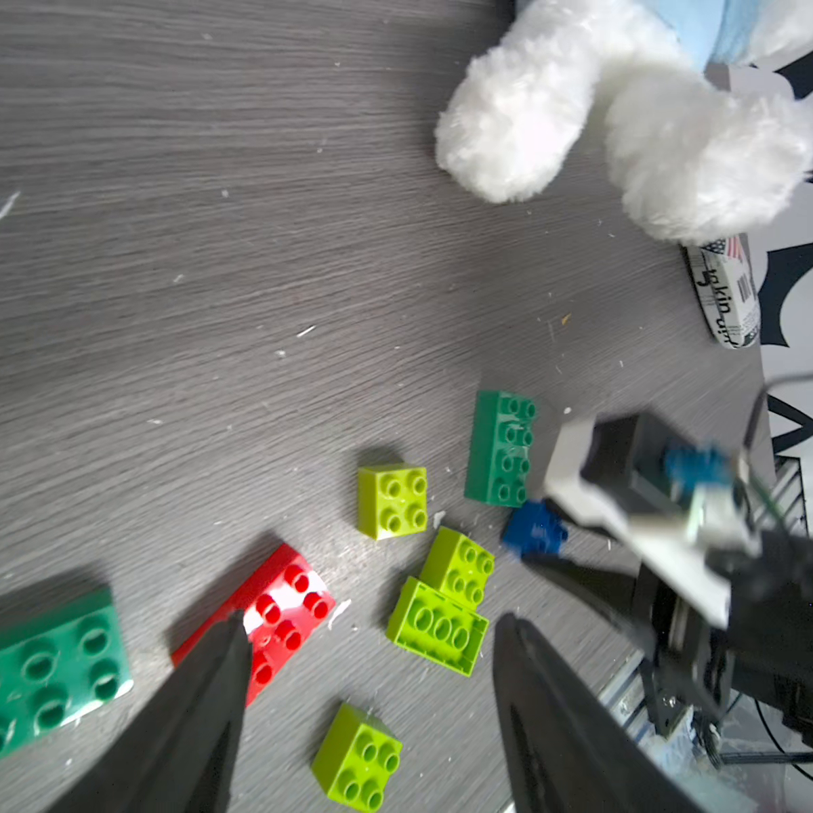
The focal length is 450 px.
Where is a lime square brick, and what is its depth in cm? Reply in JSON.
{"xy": [358, 760], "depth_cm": 21.8}
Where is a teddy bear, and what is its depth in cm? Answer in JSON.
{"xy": [710, 156], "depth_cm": 20.6}
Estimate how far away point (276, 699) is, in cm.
21.5
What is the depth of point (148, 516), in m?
0.18
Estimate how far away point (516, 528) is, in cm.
29.1
